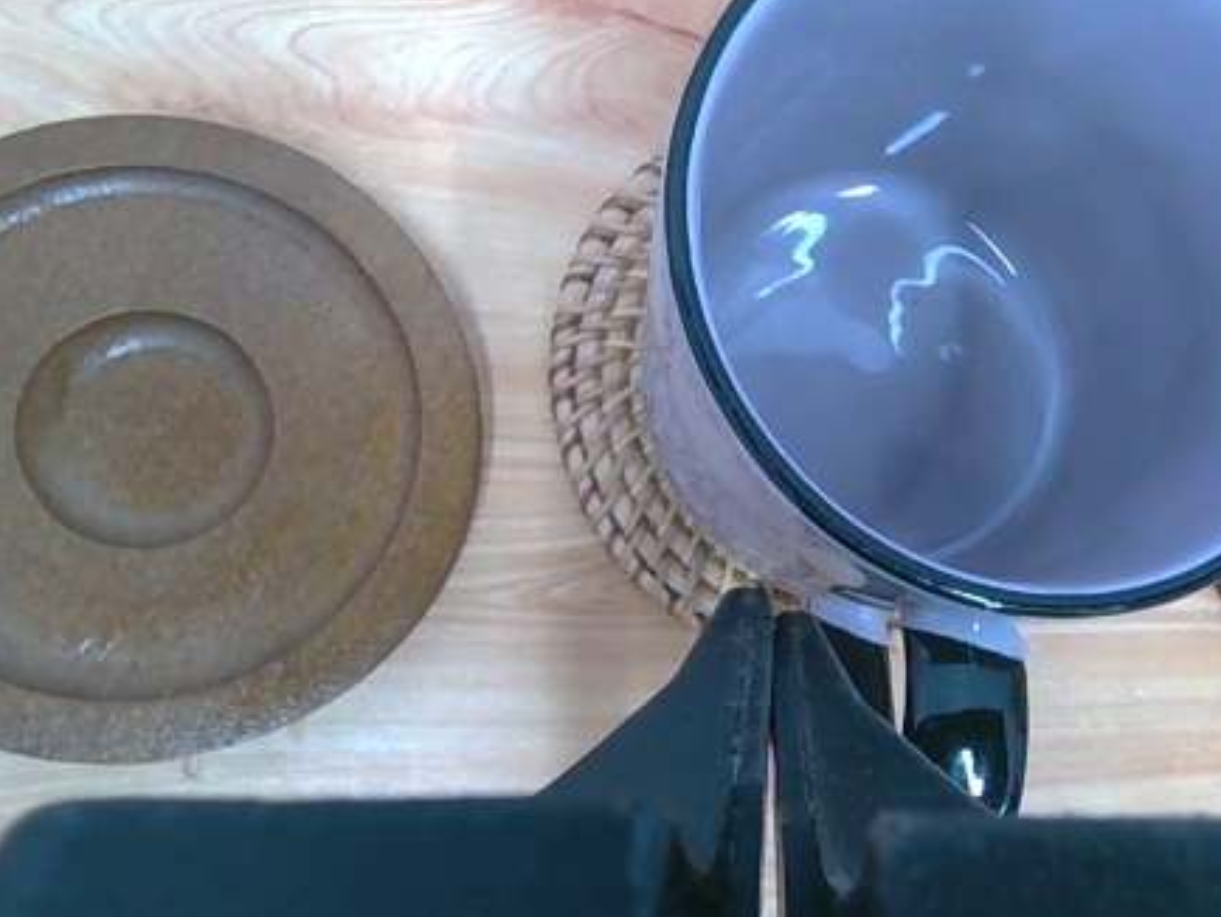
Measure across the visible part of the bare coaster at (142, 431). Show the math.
Real size ≈ 10.8 cm
Edges: (170, 119), (170, 755)
Apparent size = 755 - 119 = 636 px
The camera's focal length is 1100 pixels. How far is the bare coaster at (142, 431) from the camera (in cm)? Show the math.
Distance = focal length · real size / apparent size = 1100 · 10.8 / 636 = 18.7 cm
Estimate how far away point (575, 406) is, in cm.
20.3
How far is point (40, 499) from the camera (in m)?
0.18
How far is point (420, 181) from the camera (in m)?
0.21
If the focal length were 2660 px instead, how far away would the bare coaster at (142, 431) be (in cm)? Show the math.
Distance = focal length · real size / apparent size = 2660 · 10.8 / 636 = 45.2 cm
